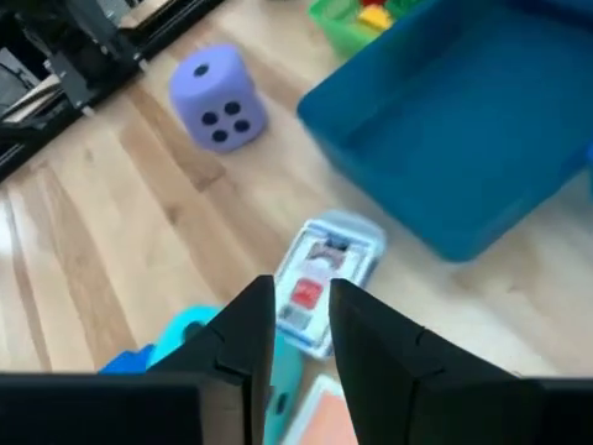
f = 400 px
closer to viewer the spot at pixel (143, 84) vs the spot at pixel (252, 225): spot at pixel (252, 225)
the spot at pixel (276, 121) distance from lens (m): 0.442
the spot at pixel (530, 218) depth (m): 0.310
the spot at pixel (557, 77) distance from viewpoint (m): 0.358
